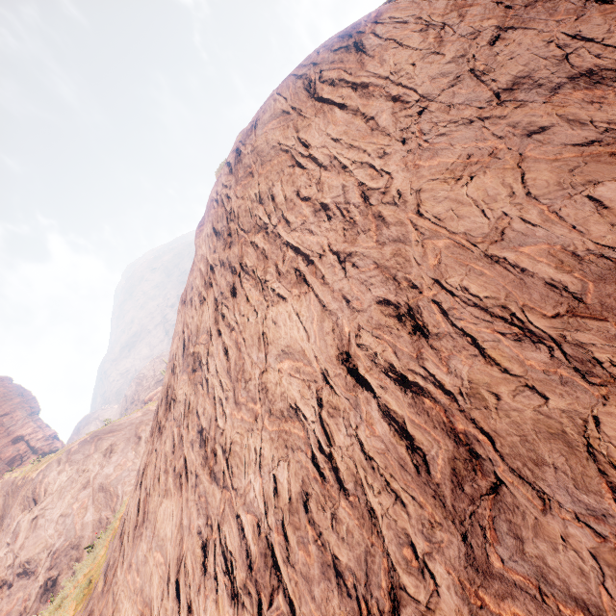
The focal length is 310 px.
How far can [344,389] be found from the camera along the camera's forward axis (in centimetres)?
341

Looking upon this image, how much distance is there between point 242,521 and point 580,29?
6729 millimetres

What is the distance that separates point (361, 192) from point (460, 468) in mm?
3260

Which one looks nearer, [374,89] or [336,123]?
[374,89]

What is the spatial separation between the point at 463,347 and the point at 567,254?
1102 millimetres

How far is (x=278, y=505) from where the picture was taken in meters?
3.57

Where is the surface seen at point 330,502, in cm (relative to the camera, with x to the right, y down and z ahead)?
(23, 196, 309)

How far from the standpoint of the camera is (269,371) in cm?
443

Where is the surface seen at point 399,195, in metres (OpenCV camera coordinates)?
(1.10, -1.34, 3.67)

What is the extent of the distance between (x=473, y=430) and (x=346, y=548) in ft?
5.26

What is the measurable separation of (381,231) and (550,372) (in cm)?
218

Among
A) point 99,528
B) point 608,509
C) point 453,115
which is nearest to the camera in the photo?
point 608,509

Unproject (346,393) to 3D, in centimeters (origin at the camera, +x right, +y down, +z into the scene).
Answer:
(43, 93, 337)

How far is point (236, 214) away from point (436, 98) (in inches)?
159

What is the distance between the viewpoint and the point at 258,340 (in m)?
4.82

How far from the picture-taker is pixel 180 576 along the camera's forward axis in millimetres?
4574

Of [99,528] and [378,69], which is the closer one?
[378,69]

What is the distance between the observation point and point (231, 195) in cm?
665

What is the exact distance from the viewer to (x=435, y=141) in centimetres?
361

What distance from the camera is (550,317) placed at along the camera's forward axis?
2436 millimetres

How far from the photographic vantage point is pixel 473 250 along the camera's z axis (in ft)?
9.73

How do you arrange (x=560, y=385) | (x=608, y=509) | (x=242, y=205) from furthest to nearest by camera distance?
(x=242, y=205) > (x=560, y=385) > (x=608, y=509)
